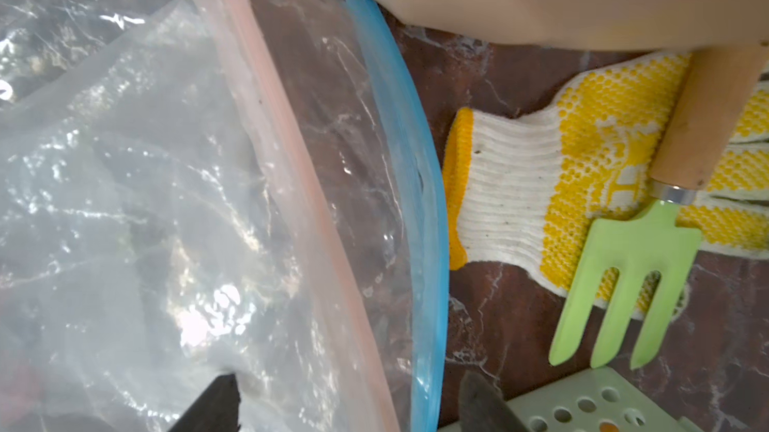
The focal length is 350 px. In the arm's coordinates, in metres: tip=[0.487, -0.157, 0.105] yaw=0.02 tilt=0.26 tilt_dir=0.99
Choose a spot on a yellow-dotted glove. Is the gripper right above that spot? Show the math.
Yellow-dotted glove: at (523, 187)
Going straight down, the gripper lands at: (321, 253)
Gap right in the image ≈ 0.099 m
Gap up in the image ≈ 0.033 m
Image right, in the arm's axes = (cos(yaw), sin(yaw)) = (cos(0.02), sin(0.02)) = (1.000, 0.020)
Image up, in the arm's axes = (-sin(yaw), cos(yaw)) = (-0.020, 1.000)
Move = gap right × image right + gap up × image up = 0.099 × (1.000, 0.020) + 0.033 × (-0.020, 1.000) = (0.098, 0.035) m
Target = tip + move = (0.487, -0.157) + (0.098, 0.035) = (0.585, -0.122) m
Length of the move = √(0.098² + 0.035²) = 0.104 m
Lined up (within 0.02 m)? 0.104 ≥ 0.02, so no
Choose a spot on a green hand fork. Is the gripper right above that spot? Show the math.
Green hand fork: at (625, 273)
Going straight down, the gripper lands at: (321, 253)
Gap right in the image ≈ 0.168 m
Gap up in the image ≈ -0.016 m
Image right, in the arm's axes = (cos(yaw), sin(yaw)) = (cos(0.02), sin(0.02)) = (1.000, 0.020)
Image up, in the arm's axes = (-sin(yaw), cos(yaw)) = (-0.020, 1.000)
Move = gap right × image right + gap up × image up = 0.168 × (1.000, 0.020) + (-0.016) × (-0.020, 1.000) = (0.168, -0.013) m
Target = tip + move = (0.487, -0.157) + (0.168, -0.013) = (0.655, -0.170) m
Length of the move = √(0.168² + (-0.013)²) = 0.169 m
Lined up (within 0.02 m)? 0.169 ≥ 0.02, so no
